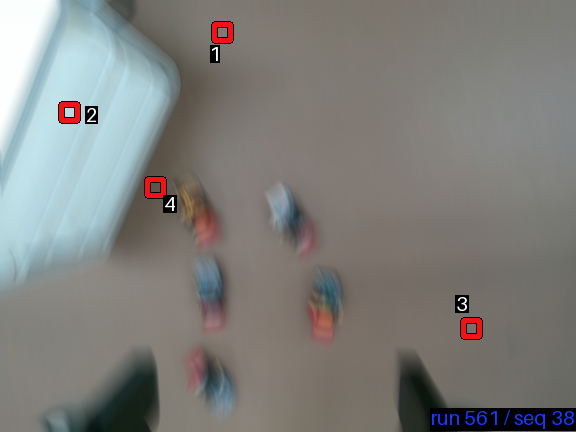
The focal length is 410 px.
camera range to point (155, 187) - 62.8cm
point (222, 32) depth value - 60.5cm
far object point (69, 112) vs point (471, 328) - Point (471, 328)
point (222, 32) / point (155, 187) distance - 24.7cm
